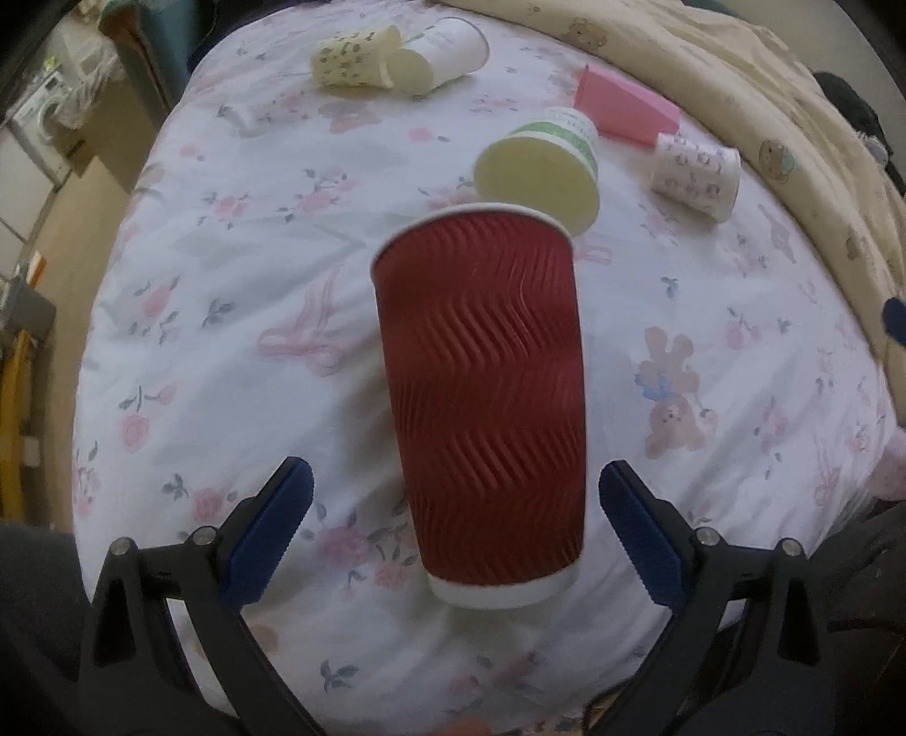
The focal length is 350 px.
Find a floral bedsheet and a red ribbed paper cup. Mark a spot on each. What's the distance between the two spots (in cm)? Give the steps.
Floral bedsheet: pixel (227, 317), depth ≈ 16.5 cm
Red ribbed paper cup: pixel (482, 402), depth ≈ 10.1 cm
Difference in the image plane ≈ 14.0 cm
Depth difference = 16.5 − 10.1 = 6.4 cm
Straight-line distance = √(difference in the image plane² + depth difference²) = √(14.0² + 6.4²) = 15.4 cm
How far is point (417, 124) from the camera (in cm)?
22.7
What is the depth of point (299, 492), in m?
0.102
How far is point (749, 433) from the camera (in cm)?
16.4
